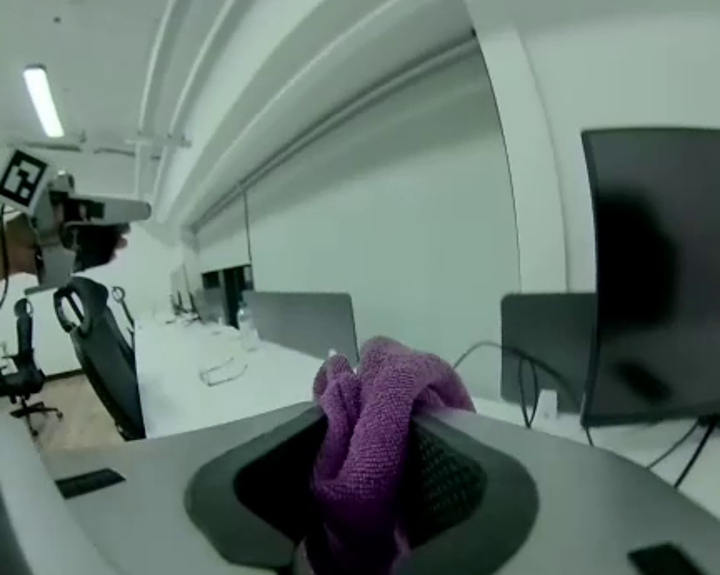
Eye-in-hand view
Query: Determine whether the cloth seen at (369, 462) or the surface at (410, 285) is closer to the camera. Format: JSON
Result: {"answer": "cloth seen at (369, 462)"}
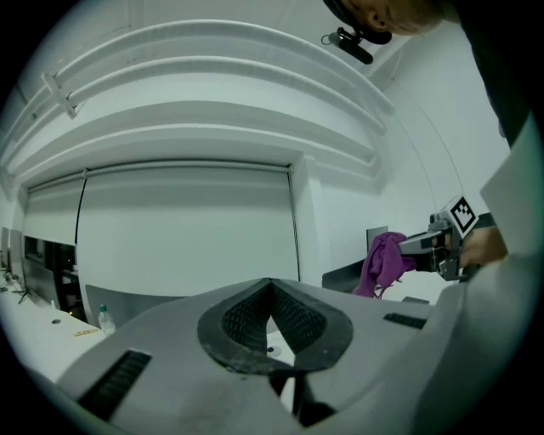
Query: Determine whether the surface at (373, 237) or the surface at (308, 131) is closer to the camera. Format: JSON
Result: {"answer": "surface at (373, 237)"}
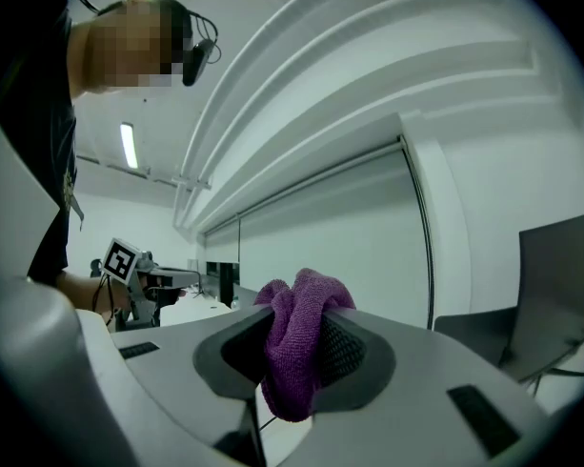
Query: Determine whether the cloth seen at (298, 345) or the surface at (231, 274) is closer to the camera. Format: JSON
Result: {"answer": "cloth seen at (298, 345)"}
